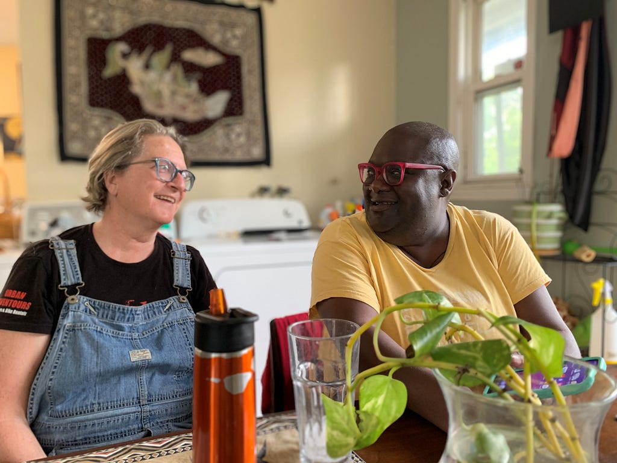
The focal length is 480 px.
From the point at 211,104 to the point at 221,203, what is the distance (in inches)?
23.9

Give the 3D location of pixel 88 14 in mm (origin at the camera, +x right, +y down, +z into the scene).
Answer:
(-1159, -1146, 2535)

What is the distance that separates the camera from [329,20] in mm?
3076

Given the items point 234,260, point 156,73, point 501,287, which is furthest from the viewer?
point 156,73

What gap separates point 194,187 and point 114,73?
0.74 meters

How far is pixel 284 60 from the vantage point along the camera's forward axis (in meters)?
2.99

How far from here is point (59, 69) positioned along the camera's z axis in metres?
2.49

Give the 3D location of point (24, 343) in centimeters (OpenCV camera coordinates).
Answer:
(-56, 22, 95)

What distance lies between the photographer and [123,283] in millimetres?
1076

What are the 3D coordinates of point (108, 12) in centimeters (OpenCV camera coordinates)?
(-107, -117, 258)

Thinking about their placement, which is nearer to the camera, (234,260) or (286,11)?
(234,260)

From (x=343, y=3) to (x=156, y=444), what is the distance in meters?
3.02

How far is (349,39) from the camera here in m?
3.12

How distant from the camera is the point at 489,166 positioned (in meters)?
2.56

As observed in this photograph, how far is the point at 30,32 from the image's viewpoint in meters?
2.45

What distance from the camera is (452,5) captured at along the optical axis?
107 inches

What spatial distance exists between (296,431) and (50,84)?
2.46 metres

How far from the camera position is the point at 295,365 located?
0.63 metres

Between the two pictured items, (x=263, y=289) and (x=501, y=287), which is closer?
(x=501, y=287)

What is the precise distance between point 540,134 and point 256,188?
5.18ft

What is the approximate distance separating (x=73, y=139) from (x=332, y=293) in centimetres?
215

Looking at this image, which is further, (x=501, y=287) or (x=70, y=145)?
(x=70, y=145)

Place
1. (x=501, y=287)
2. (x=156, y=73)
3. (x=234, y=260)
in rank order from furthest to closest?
(x=156, y=73) > (x=234, y=260) > (x=501, y=287)
